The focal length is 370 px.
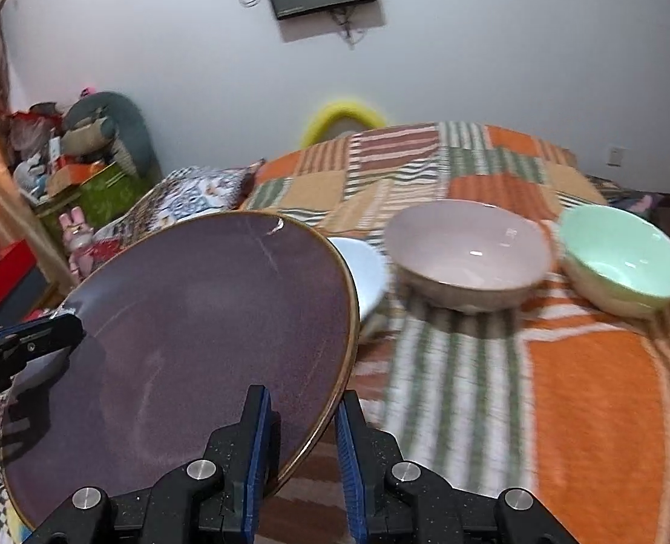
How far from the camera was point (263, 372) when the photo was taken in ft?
0.467

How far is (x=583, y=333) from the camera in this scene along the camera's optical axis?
25.5 centimetres

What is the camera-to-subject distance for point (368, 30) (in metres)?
1.241

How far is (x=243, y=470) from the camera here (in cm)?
7.6

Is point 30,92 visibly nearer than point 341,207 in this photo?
No

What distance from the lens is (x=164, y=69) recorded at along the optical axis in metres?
1.378

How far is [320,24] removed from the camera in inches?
48.96

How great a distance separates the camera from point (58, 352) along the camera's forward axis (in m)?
0.172

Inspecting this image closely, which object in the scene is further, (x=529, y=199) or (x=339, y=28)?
(x=339, y=28)

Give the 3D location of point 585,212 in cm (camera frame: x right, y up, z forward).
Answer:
(25.9, 6.7, 32.0)

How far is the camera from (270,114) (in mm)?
1492

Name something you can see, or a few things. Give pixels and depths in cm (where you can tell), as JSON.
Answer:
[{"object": "pink bowl", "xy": [469, 256], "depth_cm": 36.8}, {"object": "white bowl", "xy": [366, 278], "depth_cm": 31.7}, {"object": "mint bowl", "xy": [623, 259]}]

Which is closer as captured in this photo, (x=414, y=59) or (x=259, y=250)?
(x=259, y=250)

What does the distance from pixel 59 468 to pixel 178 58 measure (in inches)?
66.88

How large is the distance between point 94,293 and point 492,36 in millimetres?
1572

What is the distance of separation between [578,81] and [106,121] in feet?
6.780

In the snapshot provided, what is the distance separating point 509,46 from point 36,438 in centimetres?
168.3

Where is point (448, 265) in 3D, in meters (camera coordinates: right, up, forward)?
(0.115, 0.008, 0.369)
